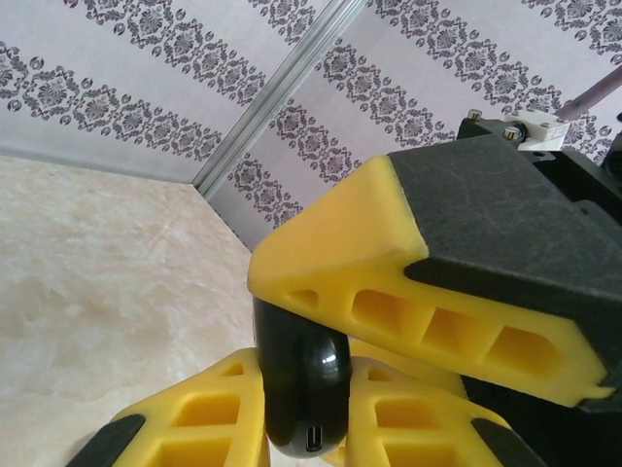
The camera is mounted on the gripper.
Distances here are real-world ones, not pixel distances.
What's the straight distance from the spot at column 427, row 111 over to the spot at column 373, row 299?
62.0 cm
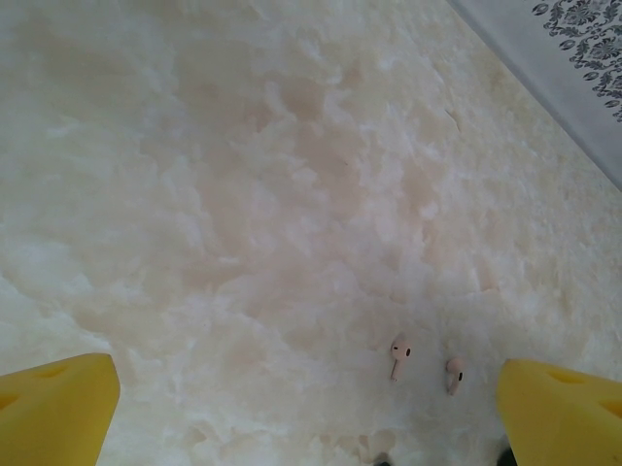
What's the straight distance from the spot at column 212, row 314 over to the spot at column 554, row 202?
44.6 cm
